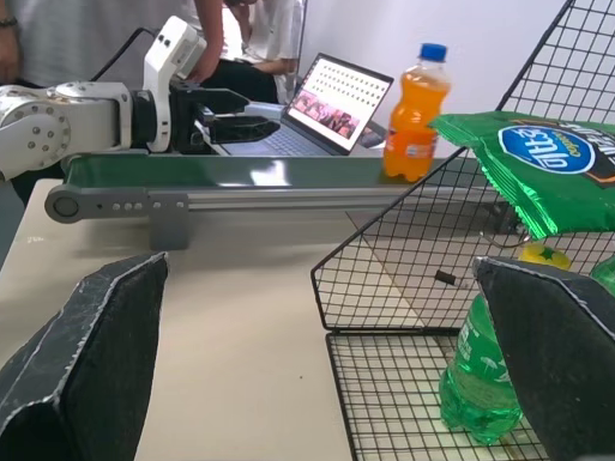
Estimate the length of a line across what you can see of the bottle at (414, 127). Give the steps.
Physical size ≈ 15.0 cm
Edges: (403, 175), (434, 44)
Size in pixels = √((434 − 403)² + (175 − 44)²) = 135 px
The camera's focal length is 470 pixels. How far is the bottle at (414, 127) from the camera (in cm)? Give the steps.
Depth = focal length × physical size / size in pixels = 470 × 15.0 / 135 = 52.2 cm
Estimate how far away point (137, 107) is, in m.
0.41
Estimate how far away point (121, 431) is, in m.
0.07
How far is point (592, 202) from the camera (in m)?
0.22
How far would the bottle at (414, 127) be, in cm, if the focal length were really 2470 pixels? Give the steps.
Depth = focal length × physical size / size in pixels = 2470 × 15.0 / 135 = 274.4 cm
